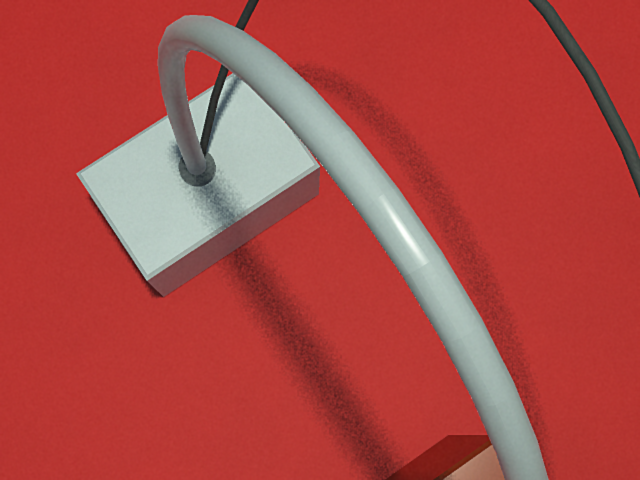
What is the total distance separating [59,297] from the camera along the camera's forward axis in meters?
0.592

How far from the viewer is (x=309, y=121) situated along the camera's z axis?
9.10 inches

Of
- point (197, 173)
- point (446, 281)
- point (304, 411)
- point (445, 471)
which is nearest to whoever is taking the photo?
point (446, 281)

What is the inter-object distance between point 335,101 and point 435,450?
0.686ft

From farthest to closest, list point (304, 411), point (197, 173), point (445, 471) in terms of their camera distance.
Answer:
point (304, 411)
point (197, 173)
point (445, 471)

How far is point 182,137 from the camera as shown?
48.1 cm

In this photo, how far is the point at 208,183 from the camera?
0.536 meters

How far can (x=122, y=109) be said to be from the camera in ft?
2.010

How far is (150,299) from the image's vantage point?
0.593 m

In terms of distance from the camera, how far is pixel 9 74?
2.020ft

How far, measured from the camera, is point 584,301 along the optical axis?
59.5cm

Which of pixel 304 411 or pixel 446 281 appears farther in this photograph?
pixel 304 411

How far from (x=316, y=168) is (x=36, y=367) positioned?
0.194 m

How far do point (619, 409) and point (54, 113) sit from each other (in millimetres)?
363

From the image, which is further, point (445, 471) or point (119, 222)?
point (119, 222)

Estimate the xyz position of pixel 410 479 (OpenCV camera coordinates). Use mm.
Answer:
(42, 111, 488)

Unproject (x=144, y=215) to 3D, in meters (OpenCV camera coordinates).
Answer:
(-0.089, -0.012, 0.533)

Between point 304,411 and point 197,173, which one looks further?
point 304,411

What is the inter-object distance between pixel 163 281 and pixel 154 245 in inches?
1.21

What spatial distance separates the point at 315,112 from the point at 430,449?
1.208 ft

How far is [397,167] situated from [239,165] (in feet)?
0.364

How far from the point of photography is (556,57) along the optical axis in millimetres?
621

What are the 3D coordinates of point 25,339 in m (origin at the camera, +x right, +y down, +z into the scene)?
(-0.164, 0.056, 0.588)
